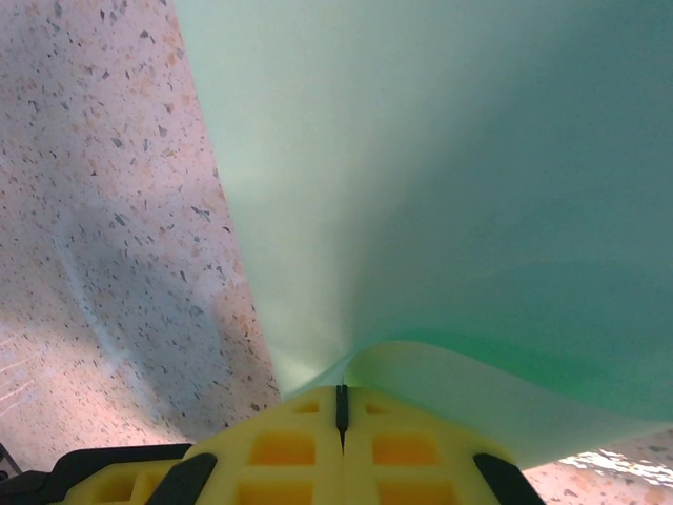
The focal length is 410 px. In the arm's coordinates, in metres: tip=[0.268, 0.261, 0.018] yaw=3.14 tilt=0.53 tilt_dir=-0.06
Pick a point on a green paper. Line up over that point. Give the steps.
Green paper: pixel (447, 174)
Spot straight below the gripper: (363, 384)
Offset right in the picture ≈ 0.016 m
Offset up in the picture ≈ 0.054 m
Picture right, in the arm's axes = (cos(yaw), sin(yaw)) = (cos(3.14), sin(3.14)) = (-1.000, 0.002)
Picture up, in the arm's axes = (-sin(yaw), cos(yaw)) = (-0.002, -1.000)
Move = offset right · picture right + offset up · picture up = 0.016 · (-1.000, 0.002) + 0.054 · (-0.002, -1.000) = (-0.016, -0.054) m
Target = tip + move = (0.268, 0.261) + (-0.016, -0.054) = (0.252, 0.207) m
Length of the move = √((-0.016)² + (-0.054)²) = 0.056 m
Lined up already (within 0.02 m)? 0.056 ≥ 0.02, so no
